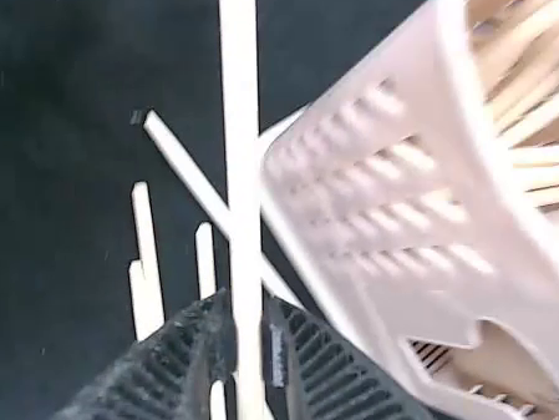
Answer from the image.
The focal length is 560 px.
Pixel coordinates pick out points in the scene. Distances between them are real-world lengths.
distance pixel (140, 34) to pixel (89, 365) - 14.4 centimetres.
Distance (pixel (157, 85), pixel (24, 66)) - 5.4 centimetres.
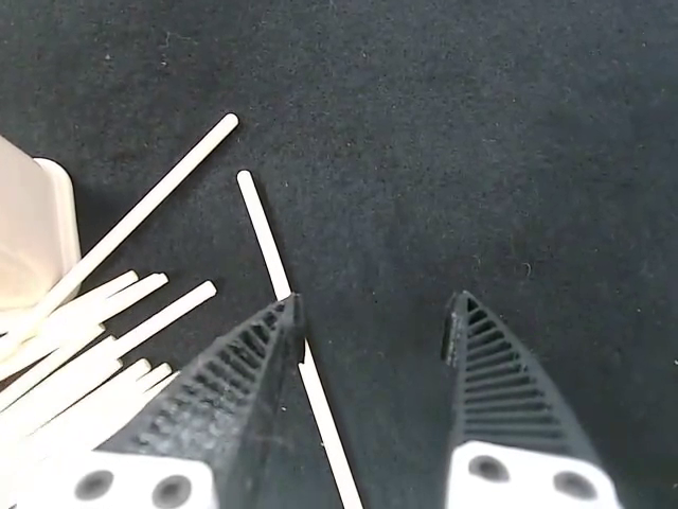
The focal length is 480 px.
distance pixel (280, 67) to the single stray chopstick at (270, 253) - 8.5 centimetres.
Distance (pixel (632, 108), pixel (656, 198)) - 3.8 centimetres.
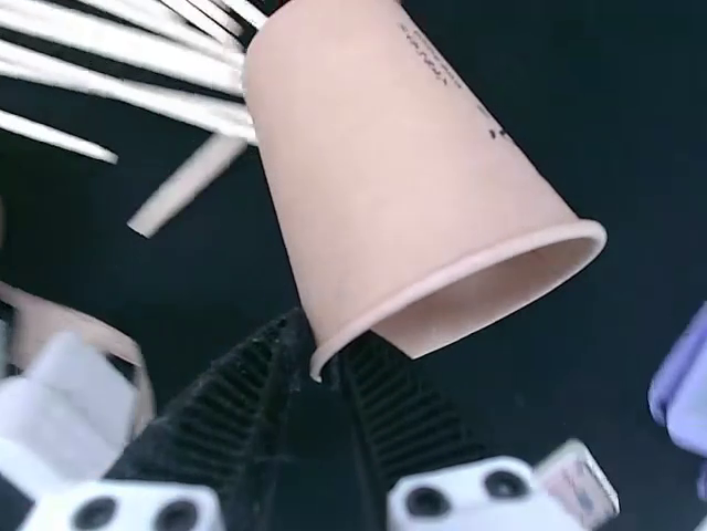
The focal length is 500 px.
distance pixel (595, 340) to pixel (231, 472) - 27.5 centimetres.
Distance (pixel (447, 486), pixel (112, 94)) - 18.0 centimetres.
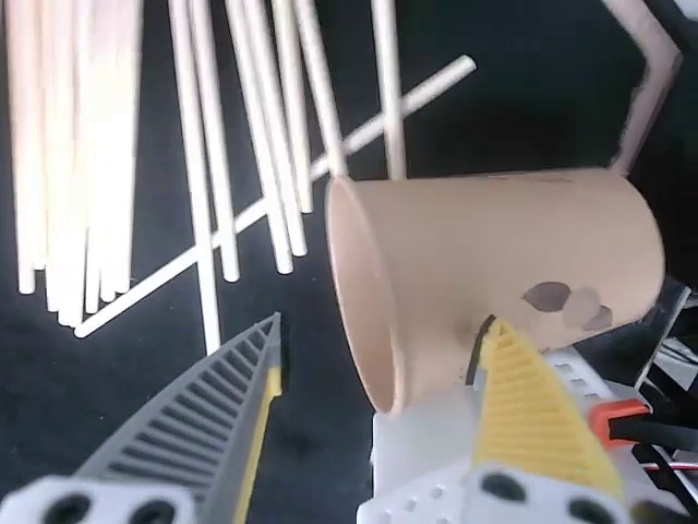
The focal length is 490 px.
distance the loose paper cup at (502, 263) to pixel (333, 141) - 8.1 centimetres.
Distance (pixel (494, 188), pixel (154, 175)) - 13.2 centimetres.
